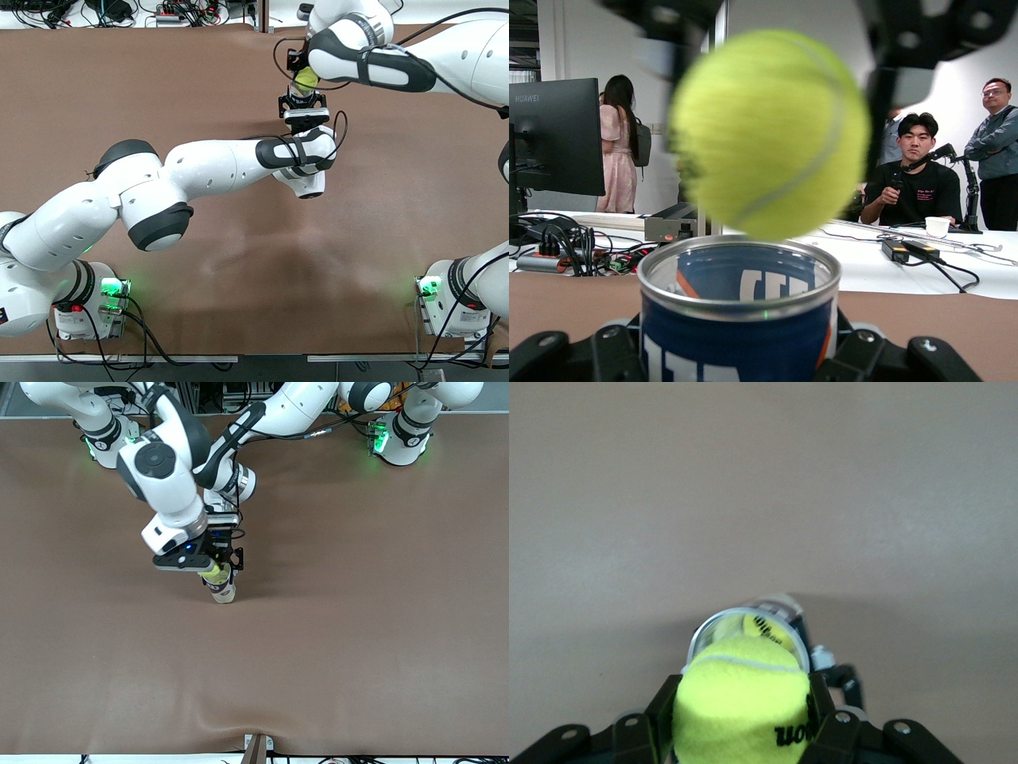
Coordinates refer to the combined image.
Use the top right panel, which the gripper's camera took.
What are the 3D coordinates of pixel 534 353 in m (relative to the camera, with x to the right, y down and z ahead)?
(-0.072, 0.050, 0.096)

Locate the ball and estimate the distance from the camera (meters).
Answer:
(768, 130), 0.110 meters

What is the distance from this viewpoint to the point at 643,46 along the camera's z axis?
0.138m

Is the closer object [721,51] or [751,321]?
[751,321]

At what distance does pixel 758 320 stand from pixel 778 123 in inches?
2.58

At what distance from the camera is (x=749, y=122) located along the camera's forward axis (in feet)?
0.359

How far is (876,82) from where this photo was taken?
150 millimetres

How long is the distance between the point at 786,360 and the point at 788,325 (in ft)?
0.036

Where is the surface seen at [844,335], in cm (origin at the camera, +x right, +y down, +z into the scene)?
(2.9, 5.2, 11.2)

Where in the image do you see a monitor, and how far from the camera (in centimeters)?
(557, 135), 84.9 centimeters

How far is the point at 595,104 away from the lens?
31.07 inches

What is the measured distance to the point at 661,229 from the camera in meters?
0.669

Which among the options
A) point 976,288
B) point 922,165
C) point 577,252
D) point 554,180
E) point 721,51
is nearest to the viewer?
point 721,51

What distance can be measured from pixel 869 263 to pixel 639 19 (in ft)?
2.551

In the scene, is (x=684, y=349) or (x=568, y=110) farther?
(x=568, y=110)

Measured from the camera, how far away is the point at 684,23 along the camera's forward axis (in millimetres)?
128

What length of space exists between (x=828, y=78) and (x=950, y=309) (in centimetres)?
55.9

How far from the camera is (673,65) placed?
0.136 meters

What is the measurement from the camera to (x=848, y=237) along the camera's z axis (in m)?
1.044
